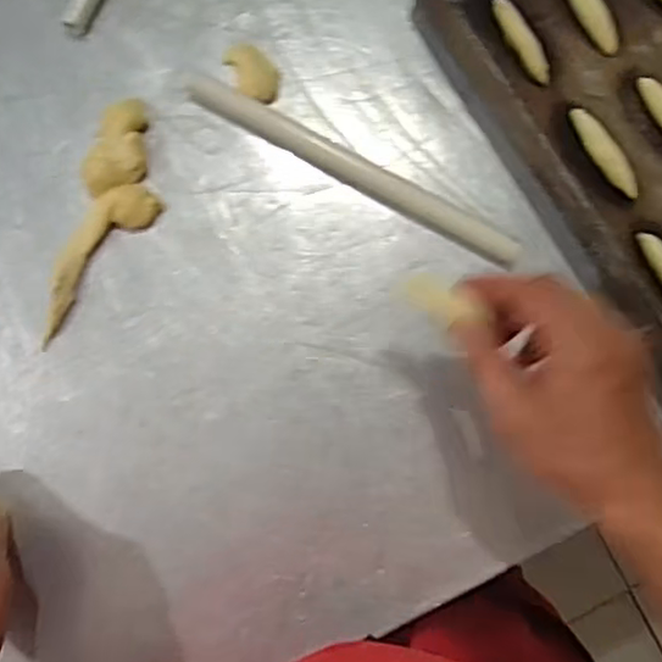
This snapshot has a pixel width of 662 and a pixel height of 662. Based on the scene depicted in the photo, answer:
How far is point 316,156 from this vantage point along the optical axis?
1.856 feet

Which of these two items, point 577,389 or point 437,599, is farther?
point 437,599

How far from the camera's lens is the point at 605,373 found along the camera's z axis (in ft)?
1.251

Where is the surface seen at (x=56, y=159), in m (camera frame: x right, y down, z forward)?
(-0.222, -0.139, 0.565)

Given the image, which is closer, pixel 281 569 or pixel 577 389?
pixel 577 389

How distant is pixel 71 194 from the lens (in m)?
0.564

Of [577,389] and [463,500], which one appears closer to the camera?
[577,389]

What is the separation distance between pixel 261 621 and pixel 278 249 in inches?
10.69

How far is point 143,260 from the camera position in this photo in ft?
1.846

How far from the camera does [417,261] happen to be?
22.38 inches

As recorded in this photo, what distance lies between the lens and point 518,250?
1.808 ft

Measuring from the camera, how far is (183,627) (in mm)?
540

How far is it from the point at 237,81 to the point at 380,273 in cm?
19.2

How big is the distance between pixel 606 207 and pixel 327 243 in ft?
0.714

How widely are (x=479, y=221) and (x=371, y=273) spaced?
91mm

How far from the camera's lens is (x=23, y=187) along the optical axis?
56.2cm

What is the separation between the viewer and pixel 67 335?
1.822 feet

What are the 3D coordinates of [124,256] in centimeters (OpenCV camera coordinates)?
(-16.2, -5.9, 56.1)

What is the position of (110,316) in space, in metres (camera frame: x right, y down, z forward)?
(-0.171, -0.012, 0.555)

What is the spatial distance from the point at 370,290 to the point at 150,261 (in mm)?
173

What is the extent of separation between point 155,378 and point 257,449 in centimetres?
9.4
